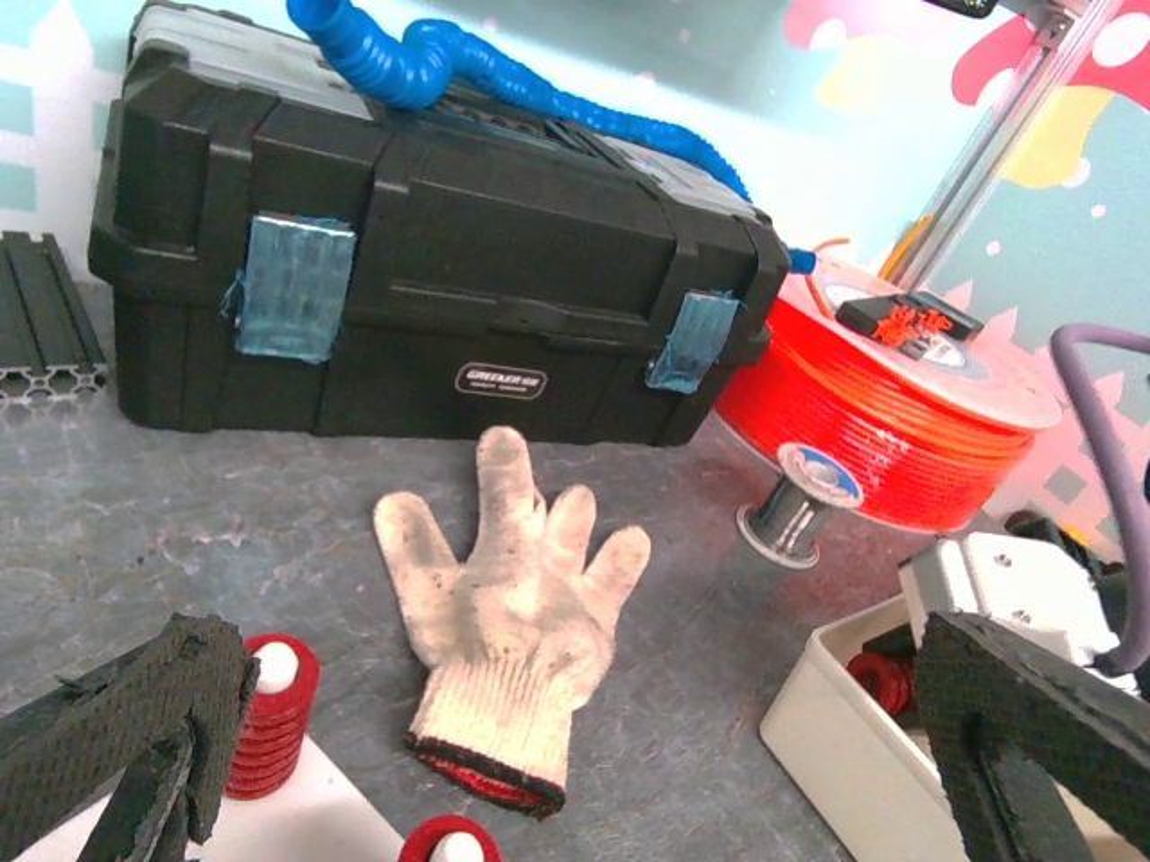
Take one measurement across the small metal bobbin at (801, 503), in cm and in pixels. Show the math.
Physical size ≈ 8.2 cm
Edges: (767, 557), (831, 459)
Apparent size = √((831 − 767)² + (557 − 459)²) = 117 px
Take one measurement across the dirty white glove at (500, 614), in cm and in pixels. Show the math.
Physical size ≈ 11.7 cm
Edges: (392, 577), (612, 654)
Apparent size = √((612 − 392)² + (654 − 577)²) = 233 px
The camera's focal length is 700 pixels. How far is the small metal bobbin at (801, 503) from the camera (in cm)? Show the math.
Depth = focal length × physical size / apparent size = 700 × 8.2 / 117 = 49.1 cm
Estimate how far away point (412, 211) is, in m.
0.35
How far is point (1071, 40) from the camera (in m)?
0.69
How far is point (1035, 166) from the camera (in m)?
0.73
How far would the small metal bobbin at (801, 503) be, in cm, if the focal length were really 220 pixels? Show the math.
Depth = focal length × physical size / apparent size = 220 × 8.2 / 117 = 15.4 cm
